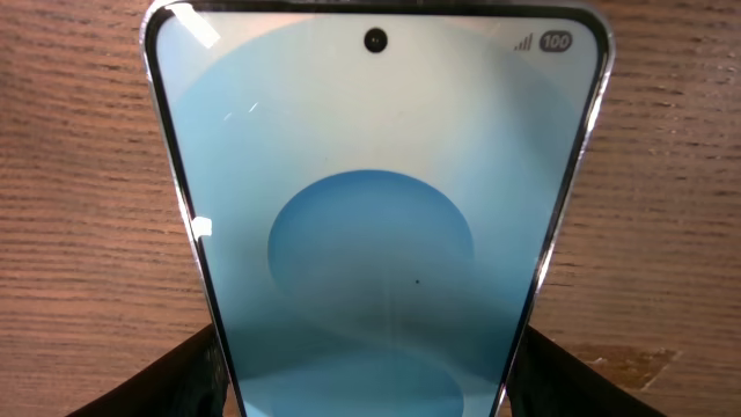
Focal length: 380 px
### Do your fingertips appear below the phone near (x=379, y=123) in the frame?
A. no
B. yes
B.

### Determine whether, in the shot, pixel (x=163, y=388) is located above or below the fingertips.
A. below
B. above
A.

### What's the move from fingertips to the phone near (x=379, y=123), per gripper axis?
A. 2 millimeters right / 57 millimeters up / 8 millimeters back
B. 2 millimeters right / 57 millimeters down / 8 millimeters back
A.

